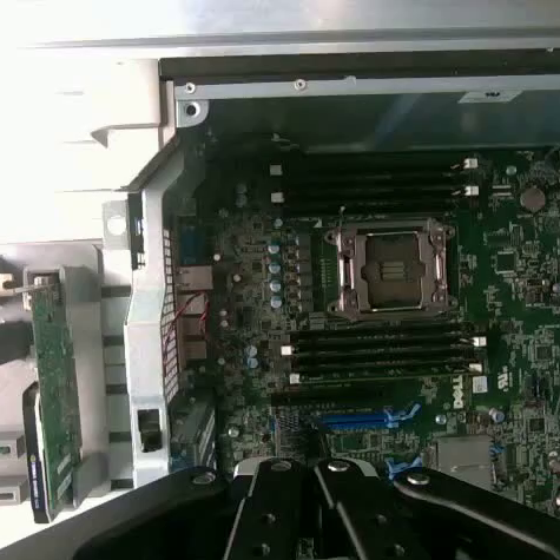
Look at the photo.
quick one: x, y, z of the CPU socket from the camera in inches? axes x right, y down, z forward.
(3.4, -0.8, 14.2)
